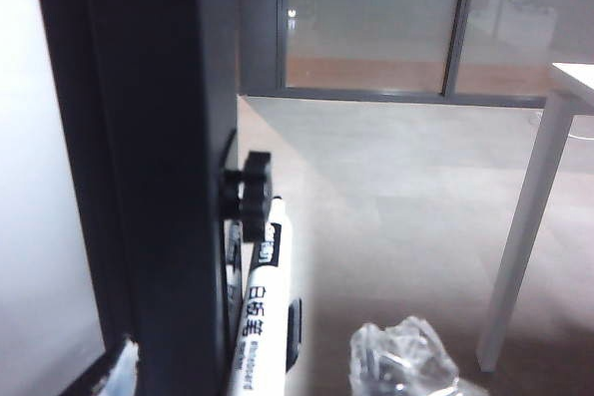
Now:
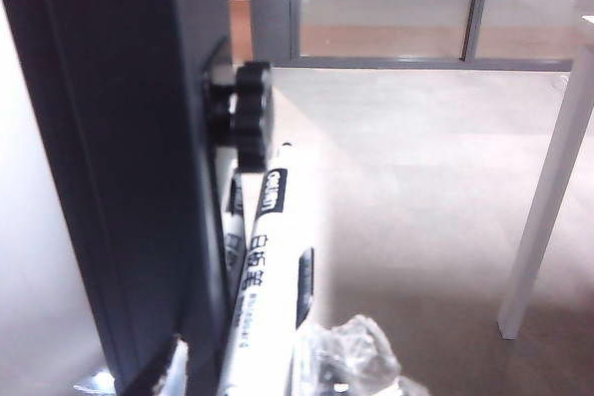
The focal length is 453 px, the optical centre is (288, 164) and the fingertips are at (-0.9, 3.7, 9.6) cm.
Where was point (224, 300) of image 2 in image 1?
[225, 343]
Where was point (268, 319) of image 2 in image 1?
[266, 364]
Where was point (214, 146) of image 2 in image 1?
[224, 217]
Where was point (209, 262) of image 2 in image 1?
[216, 313]
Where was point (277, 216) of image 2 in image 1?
[273, 270]
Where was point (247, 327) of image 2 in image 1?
[250, 371]
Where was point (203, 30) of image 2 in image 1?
[220, 124]
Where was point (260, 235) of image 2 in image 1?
[258, 286]
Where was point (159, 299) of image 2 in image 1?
[174, 345]
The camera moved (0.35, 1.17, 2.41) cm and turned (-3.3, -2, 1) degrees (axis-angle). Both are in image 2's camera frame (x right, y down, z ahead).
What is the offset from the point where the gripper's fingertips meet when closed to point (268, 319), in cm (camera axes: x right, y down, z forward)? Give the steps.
Same point in image 1: (266, 364)
Lens distortion: small, but the shift is too small to rely on once the turn is undone
Depth ~ 10.4 cm
Right of the camera = (x - centre x) * depth / focal length = (268 - 288) * 10.4 / 453 = -0.5 cm
Down from the camera = (y - centre y) * depth / focal length = (319 - 164) * 10.4 / 453 = 3.6 cm
Offset = (right, down, depth) - fingertips = (-0.5, 3.6, 10.4) - (-0.9, 3.7, 9.6) = (0.4, -0.1, 0.8) cm
Would closing now pinch that exact spot? maybe
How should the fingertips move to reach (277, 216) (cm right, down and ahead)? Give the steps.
Same point in image 1: (273, 270)
Lens distortion: small
Corrected for the turn = (273, 270) rotated by (3.3, 2, -1) degrees = (291, 243)
Disparity in y = 243 - 216 = 27 px
Pixels from centre = 243 - 164 = 79 px
Depth = (focal length * move down - pixels from centre * move ahead) / disparity = (453 * 1.17 - 79 * 2.41) / 27 = (530.01 - 190.39) / 27 = 339.62 / 27 = 12.6 cm
Right of the camera = (x - centre x) * depth / focal length = (277 - 288) * 12.6 / 453 = -0.3 cm
Down from the camera = (y - centre y) * depth / focal length = (216 - 164) * 12.6 / 453 = 1.4 cm
Offset = (right, down, depth) - fingertips = (-0.3, 1.4, 12.6) - (-0.9, 3.7, 9.6) = (0.6, -2.3, 3.0) cm
Would closing now pinch that exact spot? no
